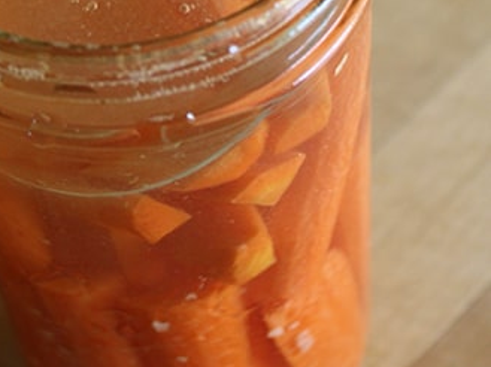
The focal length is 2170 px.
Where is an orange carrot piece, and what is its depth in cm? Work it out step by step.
Pixel: (312, 203)
Endpoints: (275, 302), (355, 88)
Span in the image = sqrt((355 - 275)^2 + (302 - 88)^2) = 228 px
Actual span: about 4.1 cm
Depth = focal length * actual span / span in the image = 2170 * 4.1 / 228 = 39.0 cm
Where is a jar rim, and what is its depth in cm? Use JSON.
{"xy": [149, 51], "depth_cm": 34.3}
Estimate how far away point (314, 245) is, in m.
0.397
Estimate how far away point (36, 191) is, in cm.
37.4
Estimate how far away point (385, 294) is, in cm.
45.2
